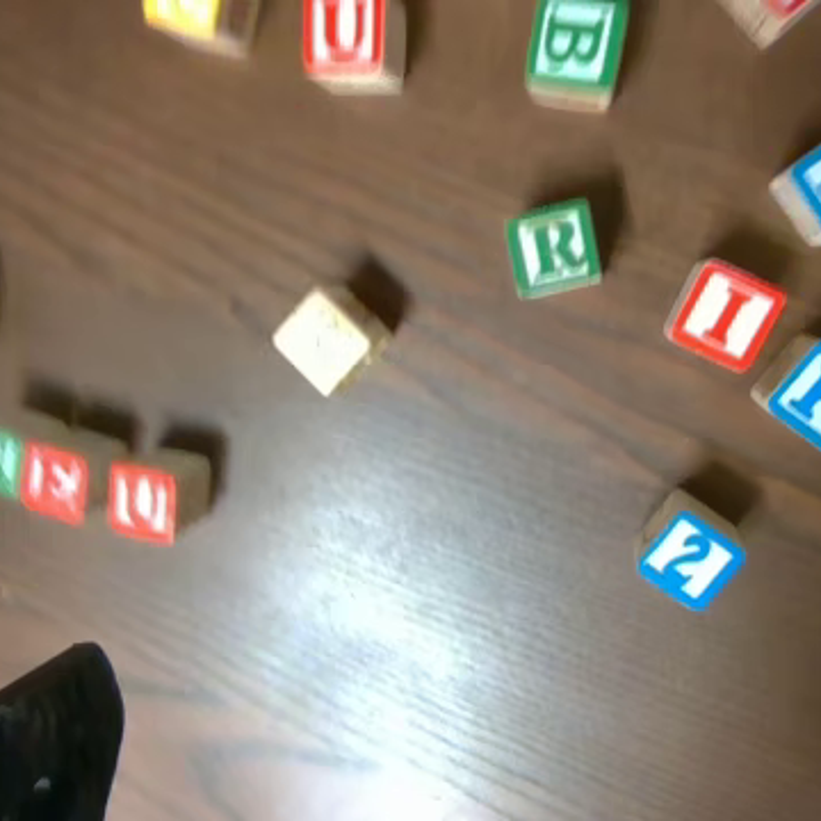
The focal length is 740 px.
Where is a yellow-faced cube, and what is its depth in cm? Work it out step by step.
Pixel: (331, 338)
Opposite edges: (299, 370), (362, 307)
Apparent span = √((362 − 299)² + (370 − 307)²) = 89 px
Physical span ≈ 3.5 cm
Depth = focal length × physical span / apparent span = 740 × 3.5 / 89 = 29.1 cm
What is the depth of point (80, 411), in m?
0.347
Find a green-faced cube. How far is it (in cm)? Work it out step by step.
Pixel: (550, 236)
Opposite edges: (545, 209), (562, 291)
Apparent span = √((562 − 545)² + (291 − 209)²) = 84 px
Physical span ≈ 3.0 cm
Depth = focal length × physical span / apparent span = 740 × 3.0 / 84 = 26.4 cm
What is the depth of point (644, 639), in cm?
31.5
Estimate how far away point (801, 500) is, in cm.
29.2
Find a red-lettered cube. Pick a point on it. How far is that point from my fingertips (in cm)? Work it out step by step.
Where the fingertips would meet: pixel (467, 679), depth ≈ 9.5 cm
Red-lettered cube: pixel (728, 309), depth ≈ 25.5 cm
Ahead = object depth − fingertip depth = 25.5 − 9.5 = 16.0 cm
Right of the fingertips ≈ 9.0 cm
Down from the fingertips ≈ -6.9 cm
Total distance = √(ahead² + right² + down²) = √(16.0² + 9.0² + (-6.9)²) = 19.6 cm
